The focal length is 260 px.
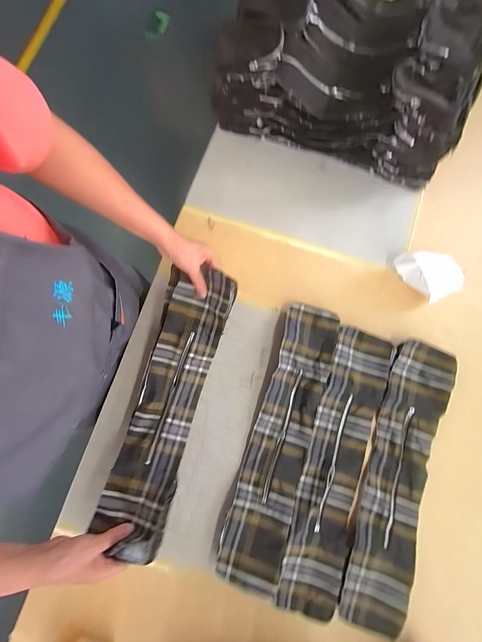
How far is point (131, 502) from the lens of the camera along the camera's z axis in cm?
45.3

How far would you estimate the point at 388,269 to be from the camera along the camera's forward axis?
1.896 ft

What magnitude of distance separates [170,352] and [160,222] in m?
0.247

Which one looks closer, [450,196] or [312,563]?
[312,563]

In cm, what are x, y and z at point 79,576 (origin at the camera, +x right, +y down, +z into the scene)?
(-23.6, 37.1, 37.0)

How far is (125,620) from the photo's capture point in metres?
0.479

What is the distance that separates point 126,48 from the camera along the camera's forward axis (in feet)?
5.491

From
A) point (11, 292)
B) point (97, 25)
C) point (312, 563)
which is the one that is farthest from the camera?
point (97, 25)

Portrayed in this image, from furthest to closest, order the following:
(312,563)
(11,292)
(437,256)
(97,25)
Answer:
(97,25)
(437,256)
(312,563)
(11,292)

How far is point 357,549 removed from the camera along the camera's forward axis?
471 millimetres

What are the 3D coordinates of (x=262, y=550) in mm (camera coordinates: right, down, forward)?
(39, 422, 476)

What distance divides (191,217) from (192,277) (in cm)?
20.3

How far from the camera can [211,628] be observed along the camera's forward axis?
0.468m

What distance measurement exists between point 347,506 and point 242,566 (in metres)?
0.224

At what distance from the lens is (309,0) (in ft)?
1.667

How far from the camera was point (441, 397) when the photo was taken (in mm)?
518

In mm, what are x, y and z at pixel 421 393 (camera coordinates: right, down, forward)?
(364, 146, 527)

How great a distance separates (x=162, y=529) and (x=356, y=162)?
0.877 m

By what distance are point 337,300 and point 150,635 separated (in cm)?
74.2

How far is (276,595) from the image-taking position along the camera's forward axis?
1.500ft

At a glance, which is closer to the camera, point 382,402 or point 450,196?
point 382,402

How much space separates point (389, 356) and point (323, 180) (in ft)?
1.473
